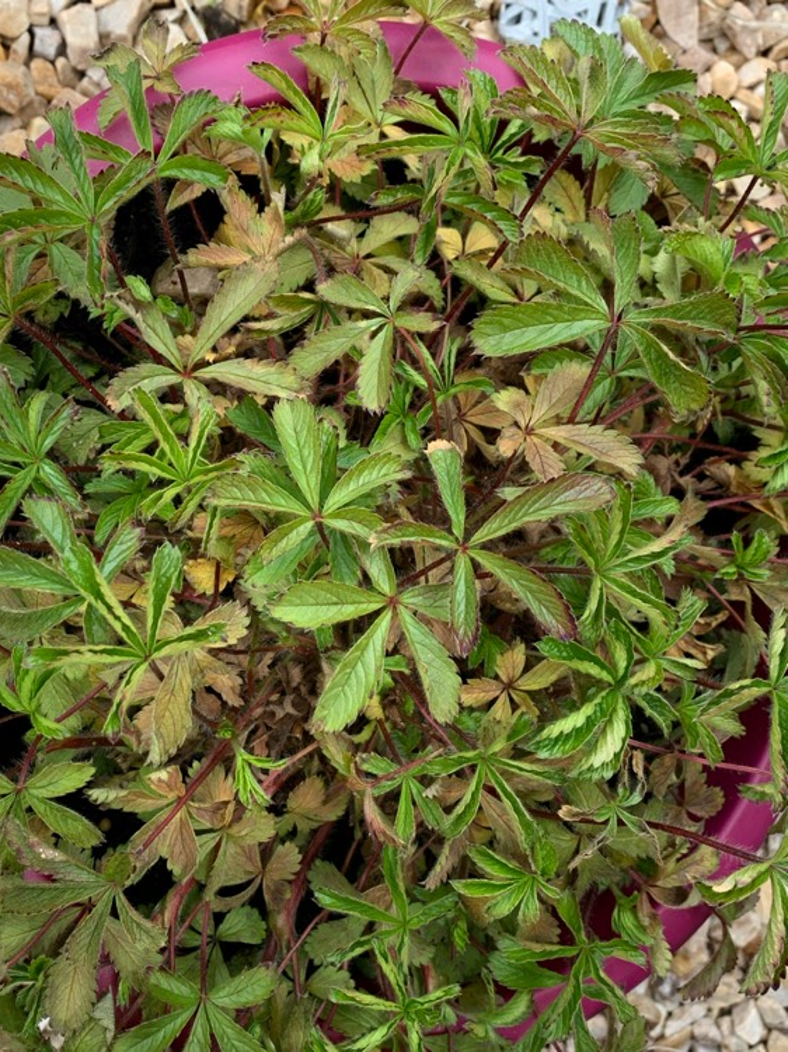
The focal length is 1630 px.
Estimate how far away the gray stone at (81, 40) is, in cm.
66.9
